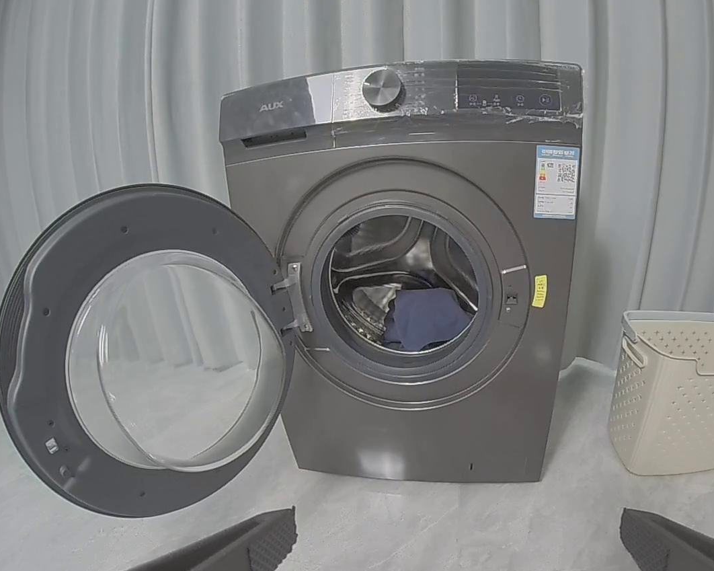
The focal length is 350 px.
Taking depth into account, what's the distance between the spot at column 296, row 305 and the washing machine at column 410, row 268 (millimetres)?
331 mm
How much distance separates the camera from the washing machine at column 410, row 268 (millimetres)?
876 mm
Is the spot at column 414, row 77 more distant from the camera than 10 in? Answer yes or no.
yes
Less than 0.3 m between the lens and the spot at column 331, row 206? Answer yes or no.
no
